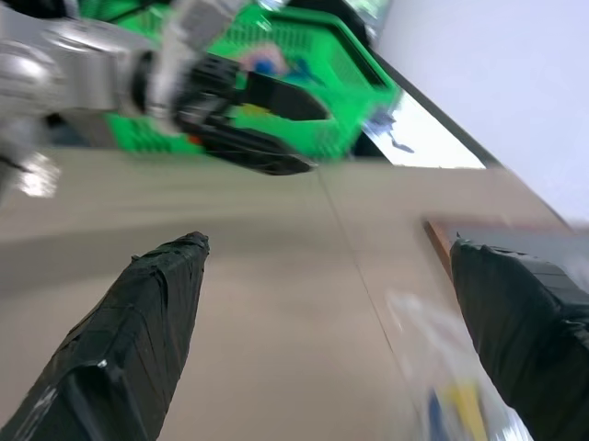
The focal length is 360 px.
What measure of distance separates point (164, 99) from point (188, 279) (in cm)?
19.7

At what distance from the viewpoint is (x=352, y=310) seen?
0.346 metres

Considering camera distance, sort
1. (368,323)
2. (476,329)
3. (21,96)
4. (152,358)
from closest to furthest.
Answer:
(152,358) → (476,329) → (21,96) → (368,323)

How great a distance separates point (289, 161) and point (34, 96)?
0.551 feet

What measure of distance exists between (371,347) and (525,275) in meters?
0.270

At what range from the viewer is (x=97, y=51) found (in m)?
0.230

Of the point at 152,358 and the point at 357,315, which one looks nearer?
the point at 152,358

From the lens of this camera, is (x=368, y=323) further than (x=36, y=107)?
Yes

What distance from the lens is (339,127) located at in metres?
0.495

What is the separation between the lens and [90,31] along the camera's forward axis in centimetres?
23.8

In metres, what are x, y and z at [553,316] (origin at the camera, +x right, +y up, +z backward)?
(0.046, -0.016, -0.062)

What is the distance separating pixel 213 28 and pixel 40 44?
0.346 feet

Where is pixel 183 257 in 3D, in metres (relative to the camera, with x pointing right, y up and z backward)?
(-0.024, -0.008, -0.083)

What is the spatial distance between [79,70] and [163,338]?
23.1 centimetres

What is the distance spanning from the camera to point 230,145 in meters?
0.259

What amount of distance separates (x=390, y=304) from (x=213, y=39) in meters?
0.281

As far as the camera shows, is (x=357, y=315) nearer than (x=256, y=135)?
No

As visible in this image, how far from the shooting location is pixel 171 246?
0.089m

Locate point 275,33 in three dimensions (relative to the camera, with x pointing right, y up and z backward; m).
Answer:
(-0.024, 0.327, -0.617)

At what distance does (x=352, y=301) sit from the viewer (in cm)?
35.5

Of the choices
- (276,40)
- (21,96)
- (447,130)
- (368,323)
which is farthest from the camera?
(447,130)

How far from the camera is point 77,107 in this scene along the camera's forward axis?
0.246m

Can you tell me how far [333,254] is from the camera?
0.396 m
